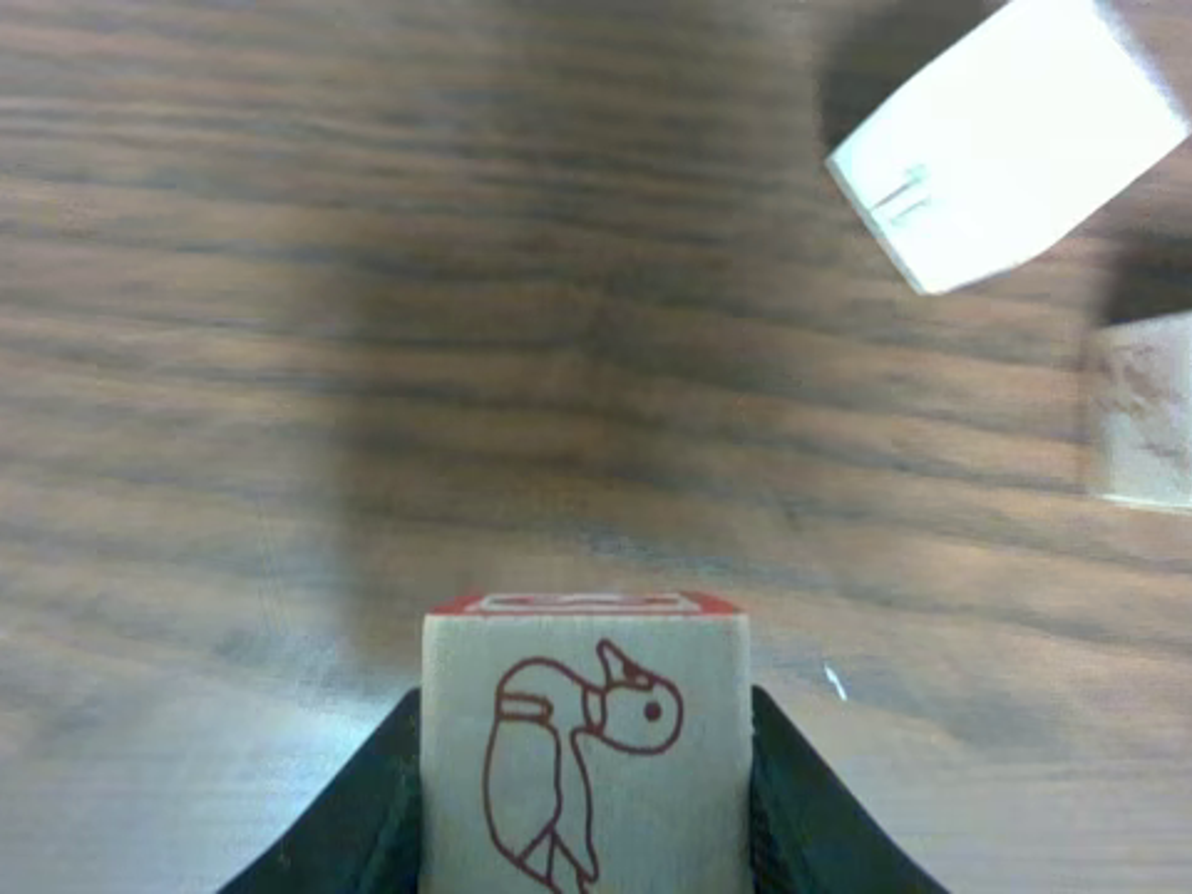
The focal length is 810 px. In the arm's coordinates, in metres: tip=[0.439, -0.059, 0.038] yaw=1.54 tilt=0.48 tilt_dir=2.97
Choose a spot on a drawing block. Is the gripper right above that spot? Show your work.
Drawing block: pixel (587, 686)
Spot straight below the gripper: (571, 733)
Error right in the image ≈ 0.000 m
Error up in the image ≈ 0.011 m
Image right, in the arm's axes = (cos(yaw), sin(yaw)) = (cos(1.54), sin(1.54)) = (0.031, 1.000)
Image up, in the arm's axes = (-sin(yaw), cos(yaw)) = (-1.000, 0.031)
Move = error right * image right + error up * image up = 0.000 * (0.031, 1.000) + 0.011 * (-1.000, 0.031) = (-0.011, 0.000) m
Target = tip + move = (0.439, -0.059) + (-0.011, 0.000) = (0.428, -0.059) m
Length of the move = sqrt((-0.011)^2 + 0.000^2) = 0.011 m
Lined up (within 0.02 m)? 0.011 < 0.02, so yes
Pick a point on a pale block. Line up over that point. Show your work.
Pale block: pixel (1039, 115)
Spot straight below the gripper: (571, 733)
Error right in the image ≈ 0.068 m
Error up in the image ≈ 0.082 m
Image right, in the arm's axes = (cos(yaw), sin(yaw)) = (cos(1.54), sin(1.54)) = (0.031, 1.000)
Image up, in the arm's axes = (-sin(yaw), cos(yaw)) = (-1.000, 0.031)
Move = error right * image right + error up * image up = 0.068 * (0.031, 1.000) + 0.082 * (-1.000, 0.031) = (-0.080, 0.071) m
Target = tip + move = (0.439, -0.059) + (-0.080, 0.071) = (0.359, 0.012) m
Length of the move = sqrt((-0.080)^2 + 0.071^2) = 0.107 m
Lined up to begin with (within 0.02 m)? 0.107 >= 0.02, so no
